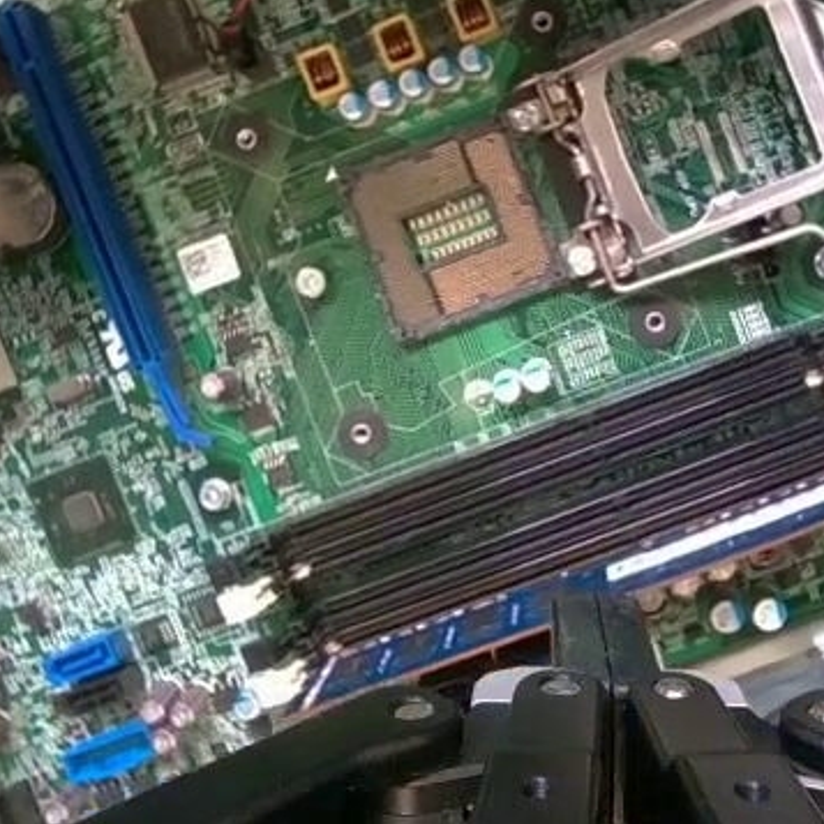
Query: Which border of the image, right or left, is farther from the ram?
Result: left
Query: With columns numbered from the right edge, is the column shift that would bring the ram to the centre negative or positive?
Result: positive
